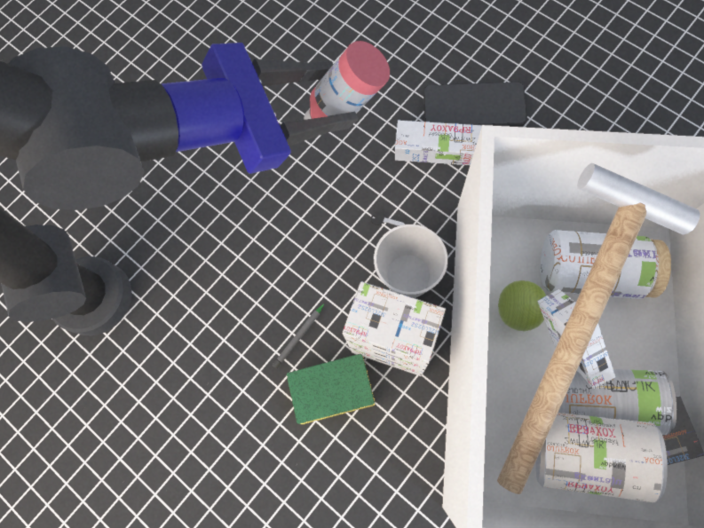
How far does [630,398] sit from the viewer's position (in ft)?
1.85

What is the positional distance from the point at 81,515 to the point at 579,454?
0.61 m

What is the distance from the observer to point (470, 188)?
646mm

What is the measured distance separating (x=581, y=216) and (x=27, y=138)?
65.1cm

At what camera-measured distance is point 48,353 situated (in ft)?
2.51

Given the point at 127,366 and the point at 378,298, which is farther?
the point at 127,366

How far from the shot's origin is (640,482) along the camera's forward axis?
506 mm

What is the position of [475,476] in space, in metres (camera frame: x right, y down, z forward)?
(0.108, 0.185, 0.478)

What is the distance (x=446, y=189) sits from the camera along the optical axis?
2.609 feet

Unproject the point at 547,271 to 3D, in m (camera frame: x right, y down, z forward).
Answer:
(0.252, 0.009, 0.706)

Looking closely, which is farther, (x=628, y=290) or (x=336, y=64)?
(x=628, y=290)

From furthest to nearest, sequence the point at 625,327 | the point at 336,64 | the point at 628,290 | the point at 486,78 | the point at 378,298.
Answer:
the point at 486,78
the point at 625,327
the point at 628,290
the point at 378,298
the point at 336,64

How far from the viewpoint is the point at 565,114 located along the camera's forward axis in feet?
2.68

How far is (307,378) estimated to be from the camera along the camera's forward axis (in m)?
0.70

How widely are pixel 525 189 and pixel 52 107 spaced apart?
1.710ft

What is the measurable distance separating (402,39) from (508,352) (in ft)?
1.69

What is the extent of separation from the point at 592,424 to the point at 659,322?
259 millimetres

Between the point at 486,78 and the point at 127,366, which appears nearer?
the point at 127,366

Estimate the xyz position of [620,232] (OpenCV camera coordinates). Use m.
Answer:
(0.250, -0.030, 0.511)

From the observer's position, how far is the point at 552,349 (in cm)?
71.7

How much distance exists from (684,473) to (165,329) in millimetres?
689

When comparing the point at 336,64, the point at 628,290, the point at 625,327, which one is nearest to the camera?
the point at 336,64

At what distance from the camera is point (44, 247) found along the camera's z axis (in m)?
0.61
